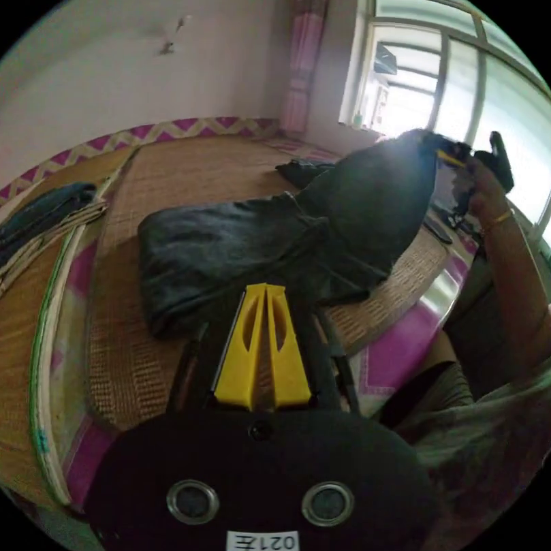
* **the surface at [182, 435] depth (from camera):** 1.6in
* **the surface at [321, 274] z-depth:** 11.8in
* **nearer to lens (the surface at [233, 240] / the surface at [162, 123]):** The surface at [233, 240]
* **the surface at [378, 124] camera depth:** 45.2in
